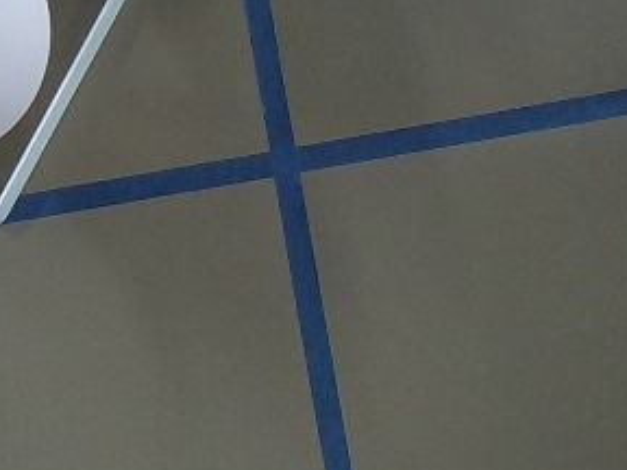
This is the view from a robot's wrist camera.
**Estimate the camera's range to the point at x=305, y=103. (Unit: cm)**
38.6 cm

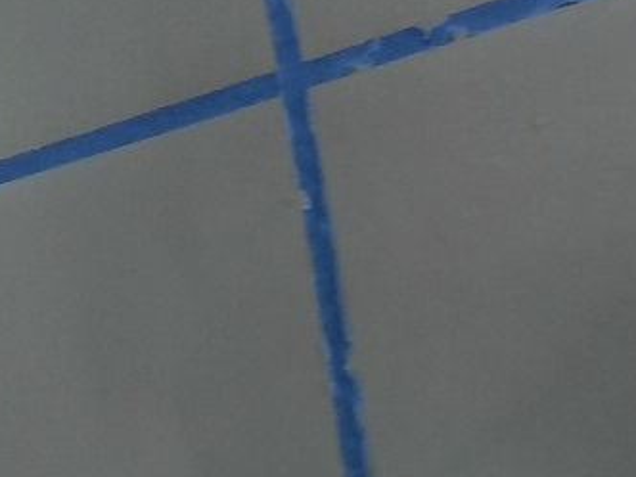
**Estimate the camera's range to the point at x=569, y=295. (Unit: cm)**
26.8 cm

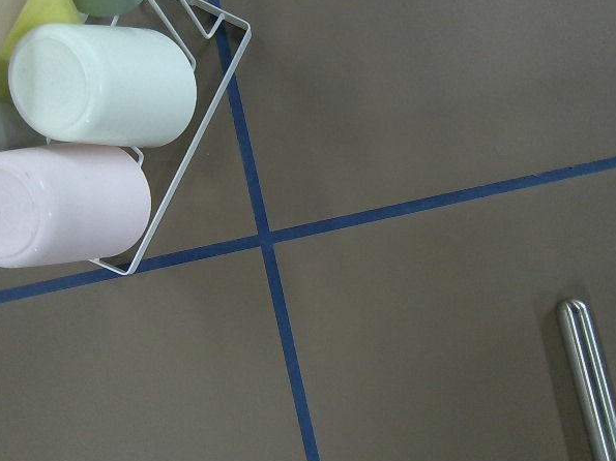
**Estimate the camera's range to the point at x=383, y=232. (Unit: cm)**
39.8 cm

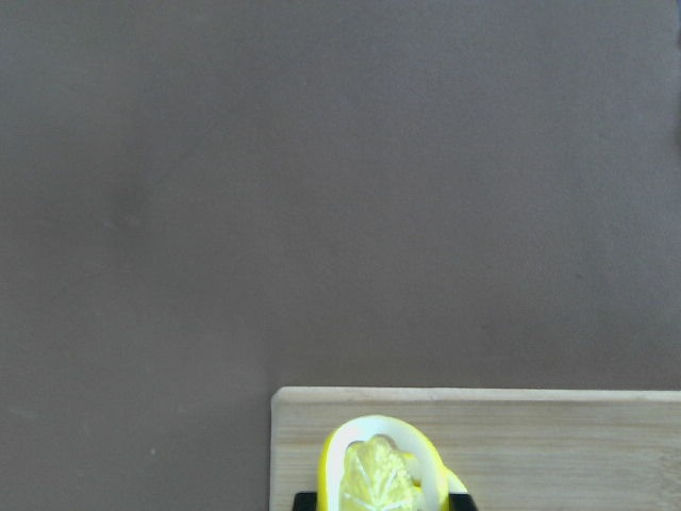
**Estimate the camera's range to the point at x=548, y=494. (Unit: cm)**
19.5 cm

